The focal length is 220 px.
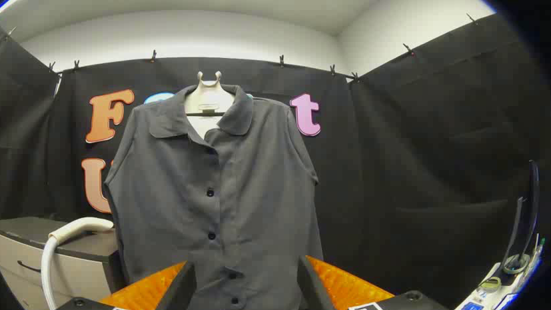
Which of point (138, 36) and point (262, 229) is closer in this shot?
point (262, 229)

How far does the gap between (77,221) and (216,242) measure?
0.403 meters

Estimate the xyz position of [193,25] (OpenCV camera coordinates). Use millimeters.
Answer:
(-795, -1616, 1816)

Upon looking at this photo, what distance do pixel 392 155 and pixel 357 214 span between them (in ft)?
1.369

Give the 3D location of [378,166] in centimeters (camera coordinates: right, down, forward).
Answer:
(58.8, 6.1, 114.1)

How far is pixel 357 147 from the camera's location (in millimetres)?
1238

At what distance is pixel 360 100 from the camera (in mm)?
1338

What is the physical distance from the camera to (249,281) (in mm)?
368

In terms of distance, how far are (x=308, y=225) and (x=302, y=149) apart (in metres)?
0.182

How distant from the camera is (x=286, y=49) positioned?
212.3 cm

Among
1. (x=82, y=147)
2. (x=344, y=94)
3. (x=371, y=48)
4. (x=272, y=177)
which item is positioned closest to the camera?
(x=272, y=177)

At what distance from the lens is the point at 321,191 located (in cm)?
111.3

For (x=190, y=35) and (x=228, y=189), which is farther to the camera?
(x=190, y=35)

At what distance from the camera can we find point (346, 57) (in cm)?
233.7

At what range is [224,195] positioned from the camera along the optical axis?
41.4 cm

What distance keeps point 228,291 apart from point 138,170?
34.2 cm

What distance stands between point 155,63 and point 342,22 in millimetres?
2344

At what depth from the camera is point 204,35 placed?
182.5cm

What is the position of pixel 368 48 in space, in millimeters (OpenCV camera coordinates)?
(1042, -1329, 1938)

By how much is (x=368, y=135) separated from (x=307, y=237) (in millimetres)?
1031

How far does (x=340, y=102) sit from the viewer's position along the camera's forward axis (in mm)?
1305

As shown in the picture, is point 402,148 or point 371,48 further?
point 371,48

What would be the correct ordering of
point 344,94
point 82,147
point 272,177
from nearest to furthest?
1. point 272,177
2. point 82,147
3. point 344,94
